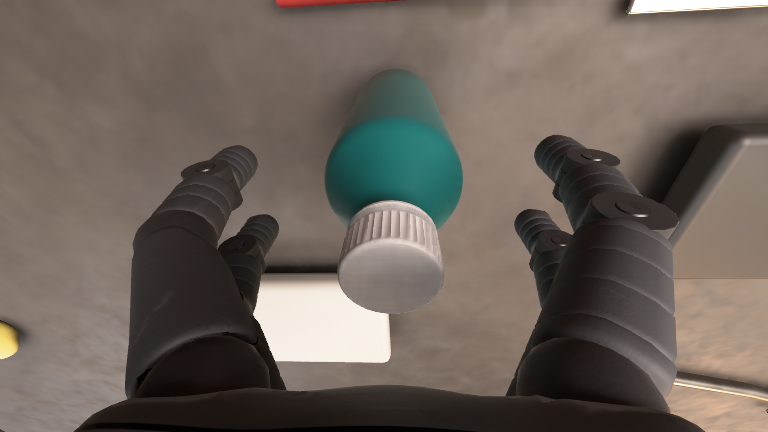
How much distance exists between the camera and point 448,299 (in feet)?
1.17

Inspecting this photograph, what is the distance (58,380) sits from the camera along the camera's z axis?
52.9 centimetres

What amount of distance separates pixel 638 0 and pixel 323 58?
0.20 metres

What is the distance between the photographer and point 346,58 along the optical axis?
20.8 cm

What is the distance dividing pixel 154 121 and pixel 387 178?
0.25 meters

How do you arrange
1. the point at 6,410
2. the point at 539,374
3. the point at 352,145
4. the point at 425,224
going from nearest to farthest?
the point at 539,374 < the point at 425,224 < the point at 352,145 < the point at 6,410

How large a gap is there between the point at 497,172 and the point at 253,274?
0.22m

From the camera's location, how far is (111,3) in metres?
0.20

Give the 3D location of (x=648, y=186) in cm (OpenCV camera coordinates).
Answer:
(23.9, -2.7, 25.8)

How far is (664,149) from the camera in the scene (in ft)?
0.78

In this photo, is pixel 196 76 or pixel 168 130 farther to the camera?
pixel 168 130

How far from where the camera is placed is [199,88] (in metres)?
0.22

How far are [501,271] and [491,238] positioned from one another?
0.172 feet

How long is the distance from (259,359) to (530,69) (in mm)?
243

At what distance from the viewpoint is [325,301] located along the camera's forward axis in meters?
0.31

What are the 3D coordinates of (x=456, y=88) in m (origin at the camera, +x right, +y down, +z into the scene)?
(0.055, -0.097, 0.217)

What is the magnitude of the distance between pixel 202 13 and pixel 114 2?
0.06 metres

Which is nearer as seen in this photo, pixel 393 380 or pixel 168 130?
pixel 168 130

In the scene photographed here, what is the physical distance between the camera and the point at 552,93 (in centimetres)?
21.7

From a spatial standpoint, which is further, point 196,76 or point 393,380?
point 393,380

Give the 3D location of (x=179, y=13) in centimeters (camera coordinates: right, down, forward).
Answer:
(-14.1, -14.0, 19.7)

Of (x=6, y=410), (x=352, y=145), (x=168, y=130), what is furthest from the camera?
(x=6, y=410)

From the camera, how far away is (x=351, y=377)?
1.572 ft
